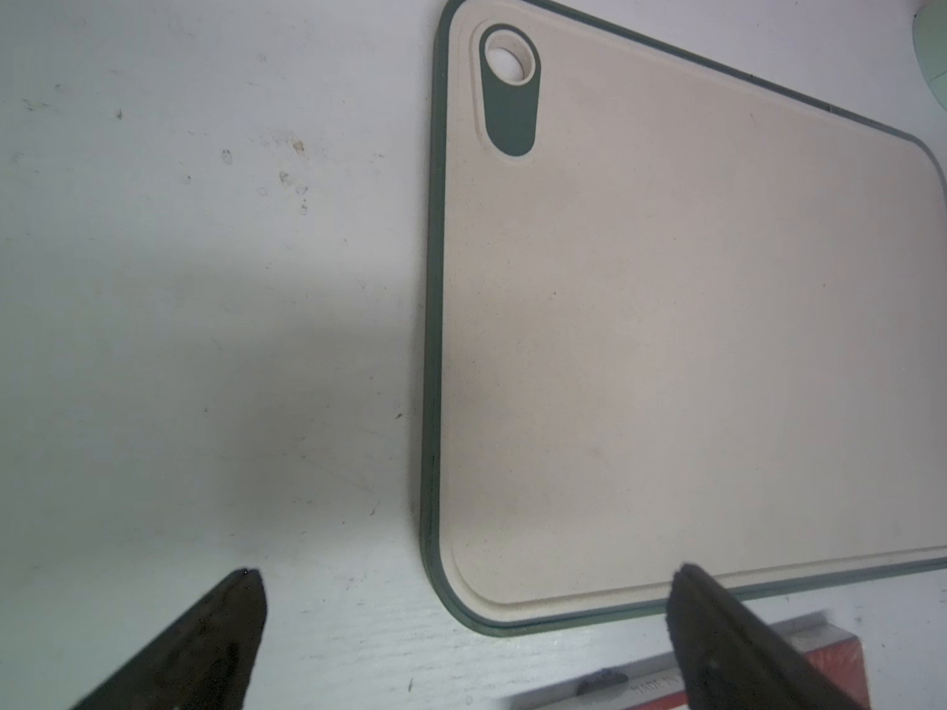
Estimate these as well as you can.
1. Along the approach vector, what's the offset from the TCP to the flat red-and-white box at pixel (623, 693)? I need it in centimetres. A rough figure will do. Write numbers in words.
Four centimetres
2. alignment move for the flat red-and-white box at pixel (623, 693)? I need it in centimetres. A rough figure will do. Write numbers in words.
Right seven centimetres, down twelve centimetres
